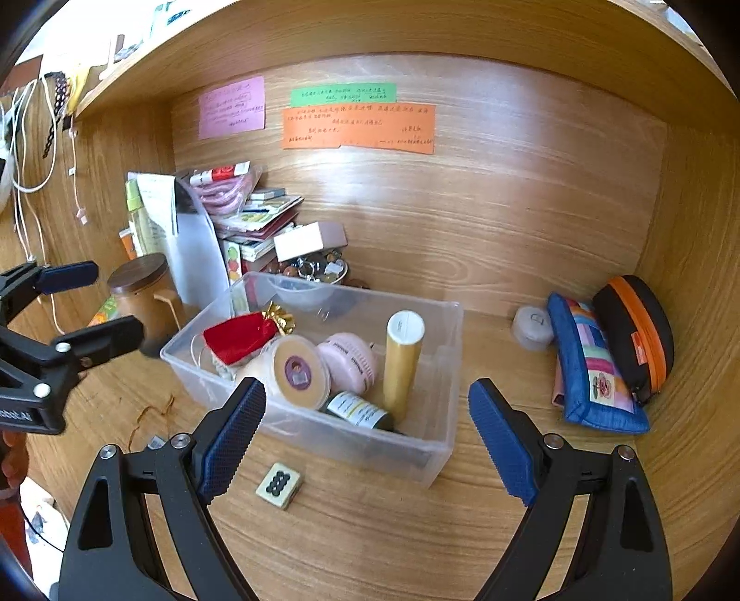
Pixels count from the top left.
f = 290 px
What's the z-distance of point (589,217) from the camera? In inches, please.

That's 10.5 inches.

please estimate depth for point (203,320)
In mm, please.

Its depth is about 268 millimetres.

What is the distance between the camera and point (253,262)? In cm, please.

Point (253,262) sits about 35.0 centimetres away.

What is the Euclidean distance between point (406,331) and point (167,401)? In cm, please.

Best guess: 27.1 centimetres.

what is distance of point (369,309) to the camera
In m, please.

Somewhere near 0.312 metres.

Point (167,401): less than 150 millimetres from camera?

no

